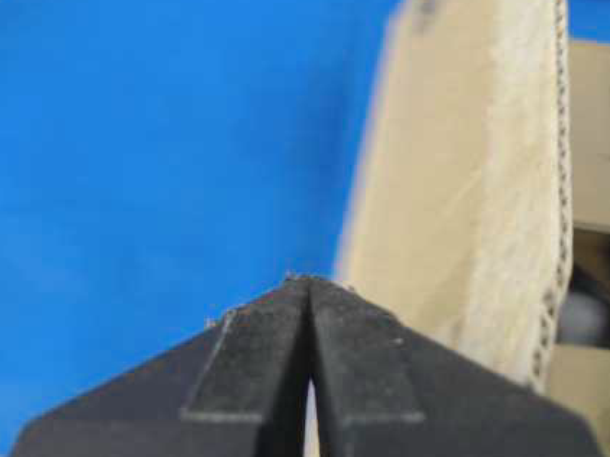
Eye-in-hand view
### Find the distance between point 314,91 and the camera. I need it in inches.
about 19.5 inches

### Distance from camera to point 263,339: does it exceed 2 inches? Write 1 for yes and 0 for no.
1

### Judge whether point 239,278 lies more than 40 inches away from the camera. Write 1 for yes and 0 for no.
0

### which one is more distant point 84,366 or point 249,363
point 84,366

### Checking: how far is point 237,388 from my camera right now? I need it in inches.
about 4.2 inches

